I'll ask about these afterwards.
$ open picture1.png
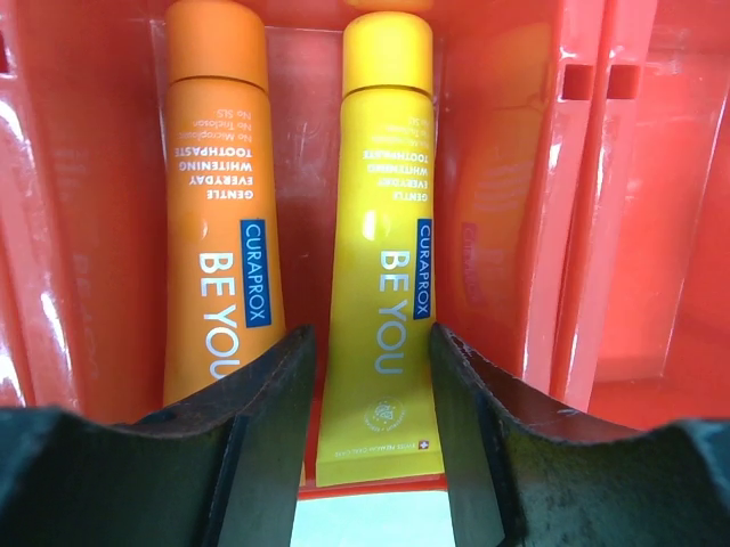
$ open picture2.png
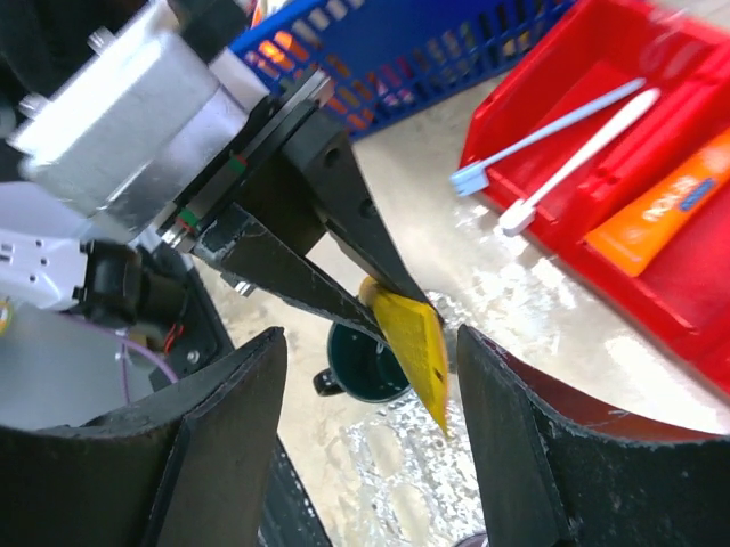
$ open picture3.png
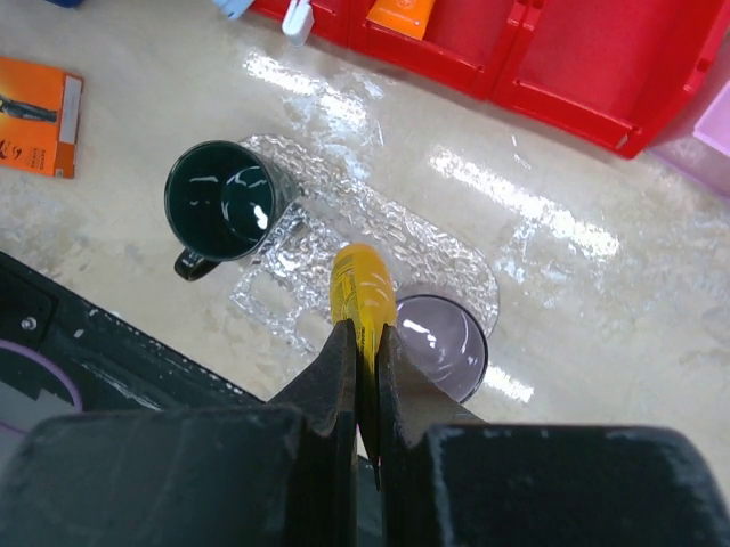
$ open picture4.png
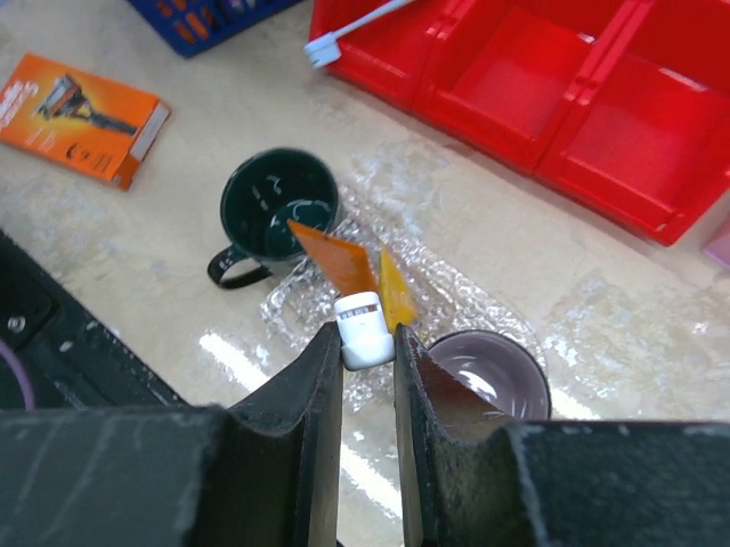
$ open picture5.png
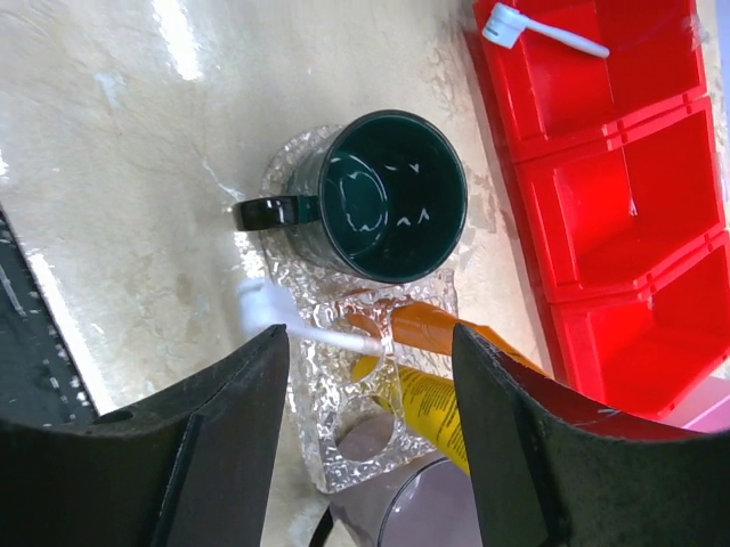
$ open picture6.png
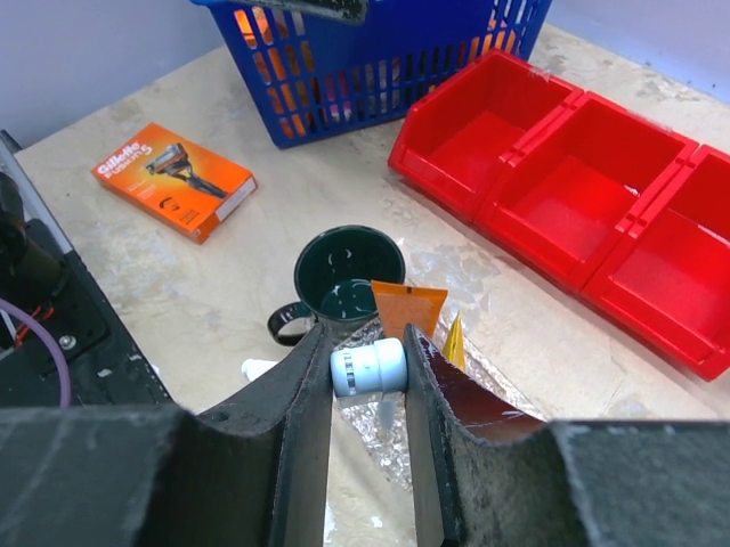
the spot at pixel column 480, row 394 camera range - 3 inches
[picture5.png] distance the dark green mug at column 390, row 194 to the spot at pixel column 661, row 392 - 12 inches
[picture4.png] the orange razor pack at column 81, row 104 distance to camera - 18 inches
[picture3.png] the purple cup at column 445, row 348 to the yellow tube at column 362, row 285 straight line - 7 inches
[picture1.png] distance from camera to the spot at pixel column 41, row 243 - 3 inches
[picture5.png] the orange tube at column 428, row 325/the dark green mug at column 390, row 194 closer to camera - the orange tube
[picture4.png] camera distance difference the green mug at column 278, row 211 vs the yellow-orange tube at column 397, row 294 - 6 inches
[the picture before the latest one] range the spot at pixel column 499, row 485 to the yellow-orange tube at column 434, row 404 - 6 inches
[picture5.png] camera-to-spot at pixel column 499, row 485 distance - 4 inches
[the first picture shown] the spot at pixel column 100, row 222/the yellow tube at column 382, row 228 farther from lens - the yellow tube at column 382, row 228
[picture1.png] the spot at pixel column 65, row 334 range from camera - 4 inches
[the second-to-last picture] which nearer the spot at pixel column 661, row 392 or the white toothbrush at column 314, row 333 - the white toothbrush at column 314, row 333
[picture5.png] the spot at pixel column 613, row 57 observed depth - 16 inches
